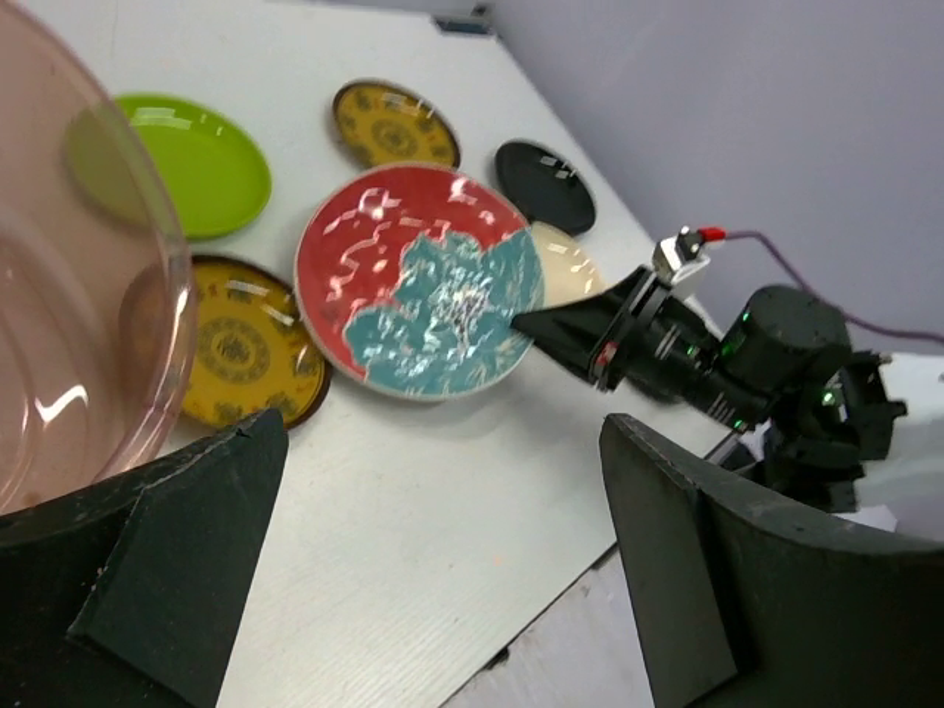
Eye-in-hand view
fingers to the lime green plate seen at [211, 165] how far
44.9 centimetres
